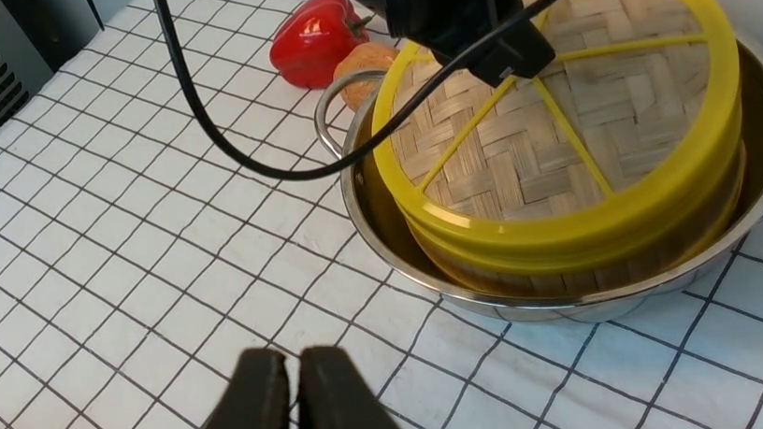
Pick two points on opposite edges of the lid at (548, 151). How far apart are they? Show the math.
Physical size ≈ 20.5 cm
Edge pixels: (453, 227), (722, 14)
Size in pixels = √((722 − 453)² + (227 − 14)²) = 343 px
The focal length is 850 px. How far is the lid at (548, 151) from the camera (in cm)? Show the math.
Depth = focal length × physical size / size in pixels = 850 × 20.5 / 343 = 50.8 cm
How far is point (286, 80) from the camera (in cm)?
80.4
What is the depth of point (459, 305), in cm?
53.8
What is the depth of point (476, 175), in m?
0.525
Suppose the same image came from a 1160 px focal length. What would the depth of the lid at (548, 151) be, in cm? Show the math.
Depth = focal length × physical size / size in pixels = 1160 × 20.5 / 343 = 69.3 cm
